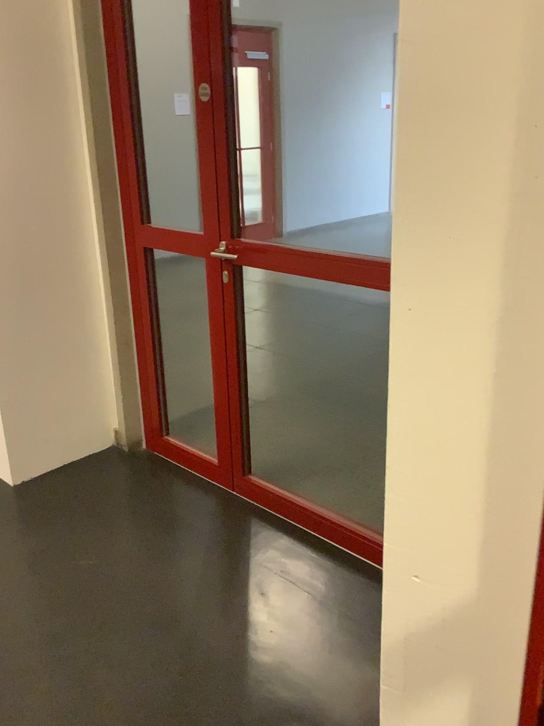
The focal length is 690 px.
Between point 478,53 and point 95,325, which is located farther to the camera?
point 95,325

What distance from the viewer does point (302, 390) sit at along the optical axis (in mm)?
4007

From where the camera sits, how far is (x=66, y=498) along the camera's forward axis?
9.72 feet

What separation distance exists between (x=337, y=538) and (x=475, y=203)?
5.34 ft

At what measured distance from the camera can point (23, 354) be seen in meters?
2.97

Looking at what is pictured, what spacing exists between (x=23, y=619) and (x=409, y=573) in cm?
136

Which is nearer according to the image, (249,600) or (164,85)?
(249,600)

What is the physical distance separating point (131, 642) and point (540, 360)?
157 cm

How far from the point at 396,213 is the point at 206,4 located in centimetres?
151

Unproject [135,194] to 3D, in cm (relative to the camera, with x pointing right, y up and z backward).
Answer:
(-57, 71, -289)

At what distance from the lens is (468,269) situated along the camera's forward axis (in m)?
1.24

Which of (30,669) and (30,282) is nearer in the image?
(30,669)

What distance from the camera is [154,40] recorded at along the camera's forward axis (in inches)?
128

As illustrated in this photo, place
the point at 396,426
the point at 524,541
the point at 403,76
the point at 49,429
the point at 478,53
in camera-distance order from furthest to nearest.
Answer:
the point at 49,429 > the point at 396,426 > the point at 524,541 > the point at 403,76 > the point at 478,53

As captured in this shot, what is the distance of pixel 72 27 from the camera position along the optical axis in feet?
9.15

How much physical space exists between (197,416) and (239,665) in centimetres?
179

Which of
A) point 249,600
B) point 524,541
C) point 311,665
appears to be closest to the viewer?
point 524,541

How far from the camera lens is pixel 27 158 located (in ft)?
9.11

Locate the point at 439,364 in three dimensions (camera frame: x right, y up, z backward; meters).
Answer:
(0.32, 0.00, -1.34)

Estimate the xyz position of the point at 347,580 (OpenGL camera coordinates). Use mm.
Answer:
(258, -741, -2395)

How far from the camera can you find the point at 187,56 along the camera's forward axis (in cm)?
313

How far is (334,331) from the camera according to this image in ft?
16.2

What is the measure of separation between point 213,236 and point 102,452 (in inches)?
51.8
